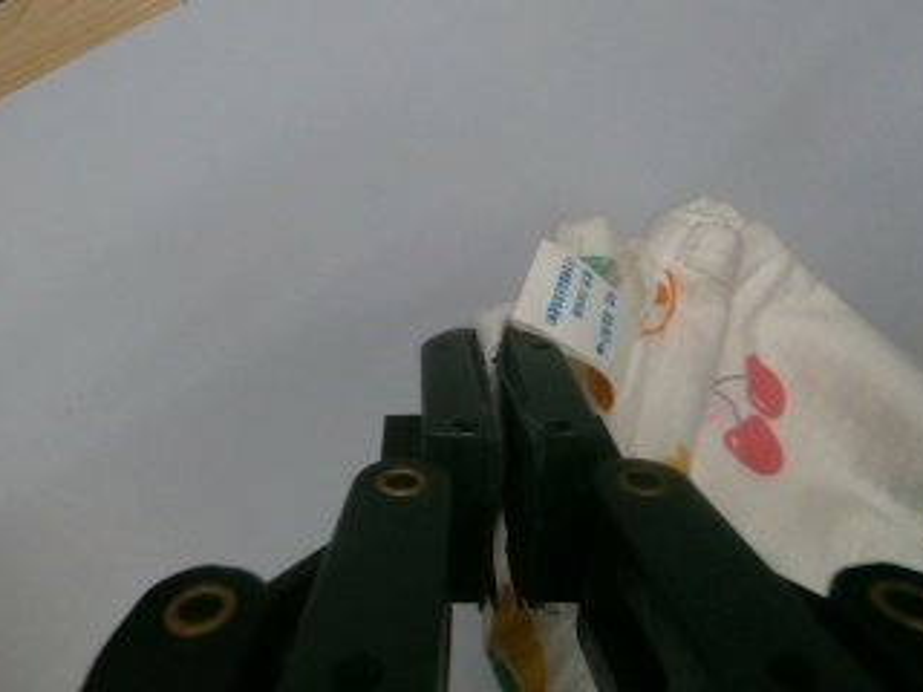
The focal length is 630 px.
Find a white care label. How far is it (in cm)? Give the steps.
Pixel: (572, 309)
Edge pixels: (527, 273), (628, 364)
Apparent span = sqrt((628 - 527)^2 + (364 - 273)^2) = 136 px
True span ≈ 3.0 cm
Depth = focal length * true span / apparent span = 630 * 3.0 / 136 = 13.9 cm
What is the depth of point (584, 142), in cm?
27.7
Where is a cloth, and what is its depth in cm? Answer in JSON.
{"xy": [826, 445], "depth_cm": 13.5}
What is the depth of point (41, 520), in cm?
20.5
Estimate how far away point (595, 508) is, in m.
0.07
